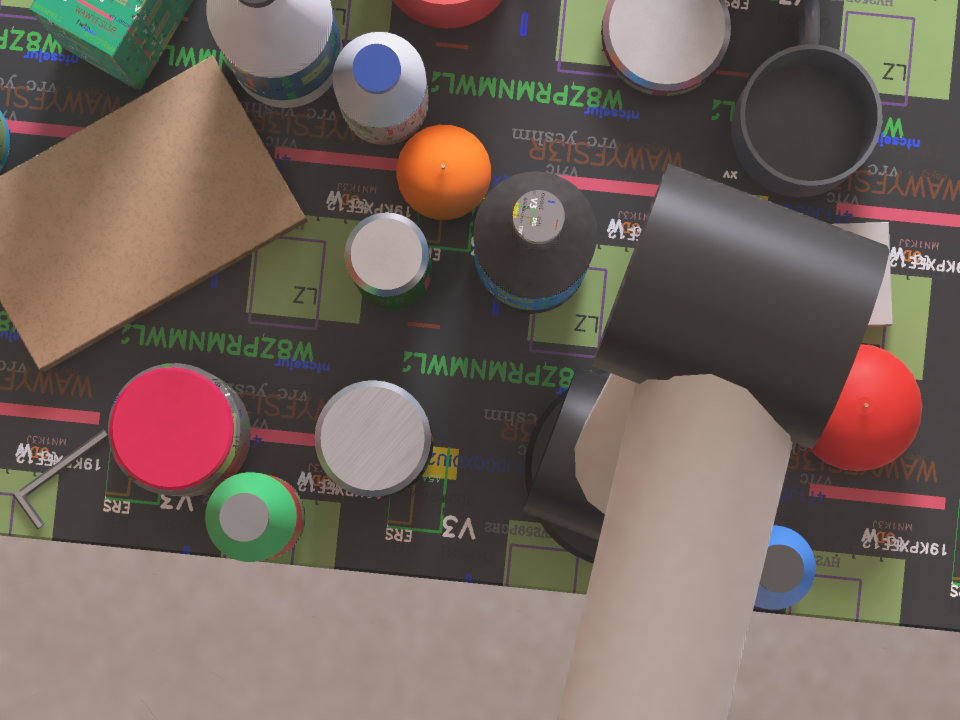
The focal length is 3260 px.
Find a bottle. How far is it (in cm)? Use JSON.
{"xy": [534, 241], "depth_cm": 188.6}
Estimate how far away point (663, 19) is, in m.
2.159
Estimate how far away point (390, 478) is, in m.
2.069
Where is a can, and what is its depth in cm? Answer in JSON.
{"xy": [388, 260], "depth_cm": 205.2}
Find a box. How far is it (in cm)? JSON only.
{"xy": [135, 213], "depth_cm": 216.2}
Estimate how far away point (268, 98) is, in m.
2.150
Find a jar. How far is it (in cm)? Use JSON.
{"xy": [178, 430], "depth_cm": 206.1}
